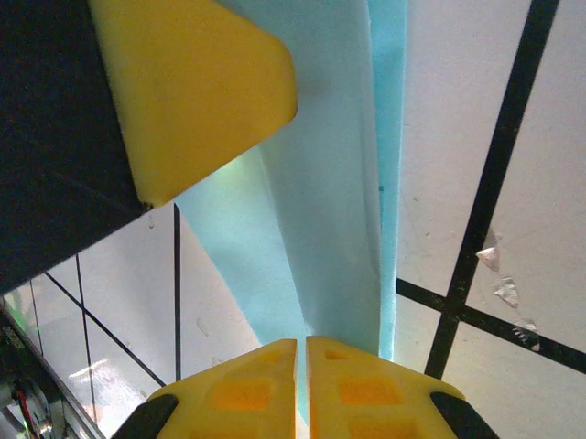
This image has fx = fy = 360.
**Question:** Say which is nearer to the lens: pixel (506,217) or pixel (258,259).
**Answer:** pixel (506,217)

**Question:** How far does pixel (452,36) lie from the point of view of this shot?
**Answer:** approx. 67 millimetres

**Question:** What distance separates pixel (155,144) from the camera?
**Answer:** approx. 50 millimetres

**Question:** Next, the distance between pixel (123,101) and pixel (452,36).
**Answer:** approx. 59 millimetres

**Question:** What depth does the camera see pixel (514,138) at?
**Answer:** approx. 64 millimetres

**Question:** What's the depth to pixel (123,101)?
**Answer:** approx. 48 millimetres

